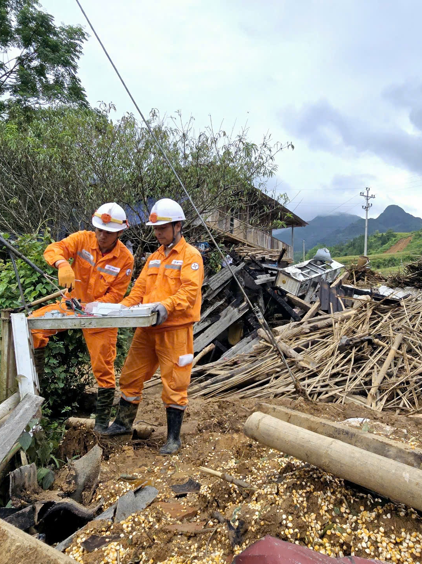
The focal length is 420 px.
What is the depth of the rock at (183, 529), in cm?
221.5
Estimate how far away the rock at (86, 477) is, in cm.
285.4
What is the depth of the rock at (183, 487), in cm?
277.1
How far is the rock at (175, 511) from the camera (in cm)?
244.5
